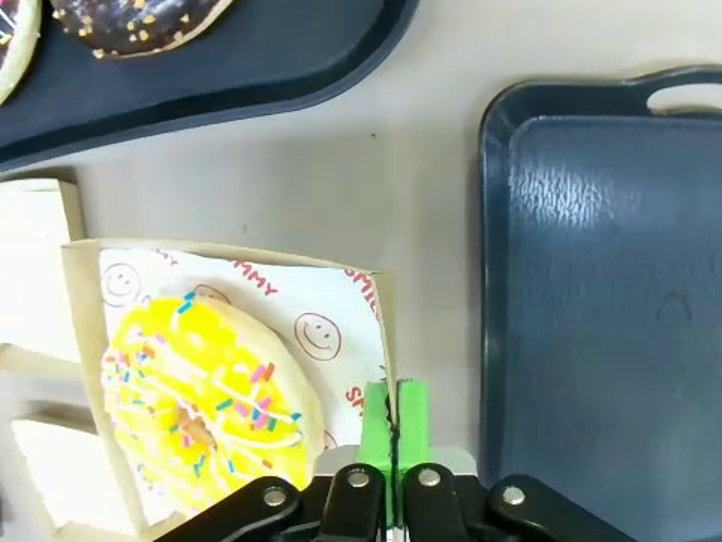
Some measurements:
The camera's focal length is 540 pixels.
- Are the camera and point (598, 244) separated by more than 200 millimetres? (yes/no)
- yes
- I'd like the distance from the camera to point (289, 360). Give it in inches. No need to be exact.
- 6 inches
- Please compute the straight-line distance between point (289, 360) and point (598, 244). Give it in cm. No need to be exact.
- 23 centimetres
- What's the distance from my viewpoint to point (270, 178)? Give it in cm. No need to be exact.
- 33 centimetres
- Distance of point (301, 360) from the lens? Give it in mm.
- 161 millimetres
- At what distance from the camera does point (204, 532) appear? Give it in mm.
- 87 millimetres
